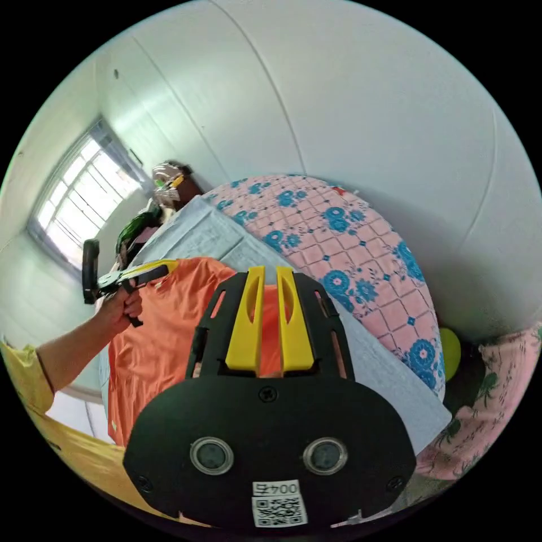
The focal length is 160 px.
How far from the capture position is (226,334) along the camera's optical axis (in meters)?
0.069

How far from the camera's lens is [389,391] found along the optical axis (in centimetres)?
13.3

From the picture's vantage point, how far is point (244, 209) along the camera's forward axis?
0.448 metres

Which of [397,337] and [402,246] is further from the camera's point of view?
[402,246]

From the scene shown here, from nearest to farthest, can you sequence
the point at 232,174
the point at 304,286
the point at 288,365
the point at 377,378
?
the point at 288,365 → the point at 304,286 → the point at 377,378 → the point at 232,174

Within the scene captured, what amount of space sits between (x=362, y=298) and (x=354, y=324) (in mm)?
42

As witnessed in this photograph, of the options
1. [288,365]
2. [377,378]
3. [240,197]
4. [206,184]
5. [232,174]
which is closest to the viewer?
[288,365]

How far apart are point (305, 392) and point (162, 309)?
41.5 centimetres

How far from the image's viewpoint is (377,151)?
237mm

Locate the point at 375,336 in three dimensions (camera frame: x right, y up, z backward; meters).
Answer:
(0.142, -0.086, -0.180)

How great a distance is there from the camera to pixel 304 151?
0.367 m

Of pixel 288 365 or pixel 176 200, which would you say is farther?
pixel 176 200

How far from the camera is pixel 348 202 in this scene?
320 millimetres

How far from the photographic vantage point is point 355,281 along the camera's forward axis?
0.752 ft

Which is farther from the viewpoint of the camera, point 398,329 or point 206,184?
point 206,184

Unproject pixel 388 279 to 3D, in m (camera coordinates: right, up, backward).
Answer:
(0.183, -0.008, -0.209)

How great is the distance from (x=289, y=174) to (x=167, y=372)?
64.8 centimetres

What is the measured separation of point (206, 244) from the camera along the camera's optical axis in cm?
41.8

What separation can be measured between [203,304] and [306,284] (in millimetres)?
263

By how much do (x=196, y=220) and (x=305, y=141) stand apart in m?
0.447

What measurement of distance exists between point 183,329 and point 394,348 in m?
0.373

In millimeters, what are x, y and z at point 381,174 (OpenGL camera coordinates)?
(263, 239, -278)

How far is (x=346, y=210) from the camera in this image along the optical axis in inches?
12.17
